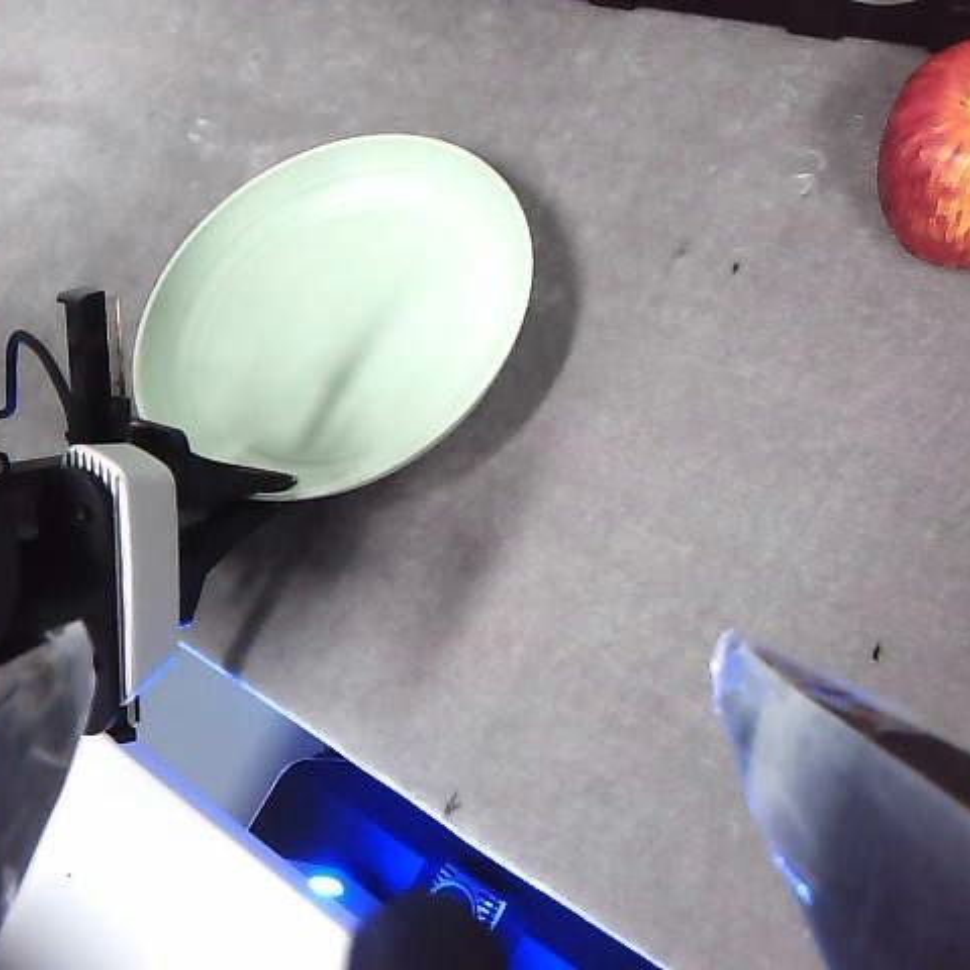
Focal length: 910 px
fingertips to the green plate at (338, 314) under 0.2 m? No
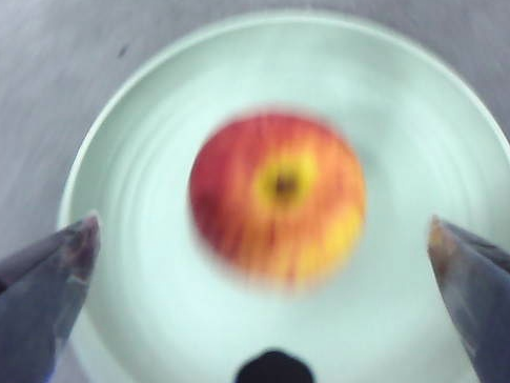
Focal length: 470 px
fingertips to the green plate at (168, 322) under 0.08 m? No
